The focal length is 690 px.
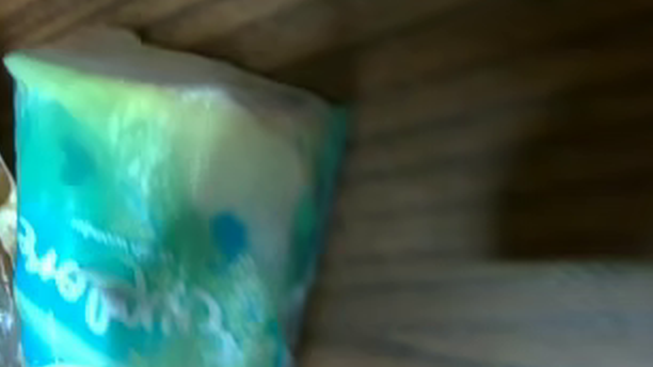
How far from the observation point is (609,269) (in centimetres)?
10.9

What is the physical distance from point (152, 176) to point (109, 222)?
0.011 m

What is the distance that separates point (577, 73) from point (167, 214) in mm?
61

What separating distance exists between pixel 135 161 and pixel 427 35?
48mm

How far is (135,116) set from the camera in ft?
0.308

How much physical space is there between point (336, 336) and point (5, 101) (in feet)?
0.281

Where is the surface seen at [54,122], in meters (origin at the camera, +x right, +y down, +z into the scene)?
(-0.040, -0.009, 0.099)

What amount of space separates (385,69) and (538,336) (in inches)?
1.98

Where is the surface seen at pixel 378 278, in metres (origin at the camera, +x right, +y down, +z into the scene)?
(0.009, 0.017, 0.125)

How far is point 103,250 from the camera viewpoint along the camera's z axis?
0.335ft

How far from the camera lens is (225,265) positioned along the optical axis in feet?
0.328

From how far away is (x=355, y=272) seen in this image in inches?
4.97

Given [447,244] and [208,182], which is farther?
[447,244]

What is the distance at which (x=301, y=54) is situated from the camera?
115 mm

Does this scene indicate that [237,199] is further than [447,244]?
No

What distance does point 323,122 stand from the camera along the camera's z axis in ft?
0.346

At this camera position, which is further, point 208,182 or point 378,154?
point 378,154

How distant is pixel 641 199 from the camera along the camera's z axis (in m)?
0.103

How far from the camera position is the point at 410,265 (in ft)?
0.398

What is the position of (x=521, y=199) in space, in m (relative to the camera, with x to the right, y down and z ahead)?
(0.030, 0.002, 0.110)
